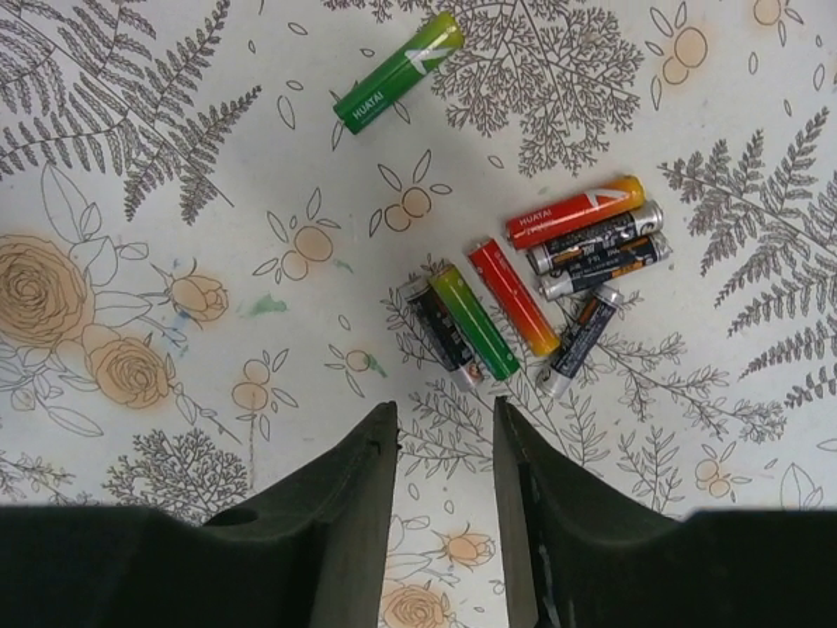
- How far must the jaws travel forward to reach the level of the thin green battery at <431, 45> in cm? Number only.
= 8.4
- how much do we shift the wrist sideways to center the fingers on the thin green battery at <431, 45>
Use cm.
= left by 0.4
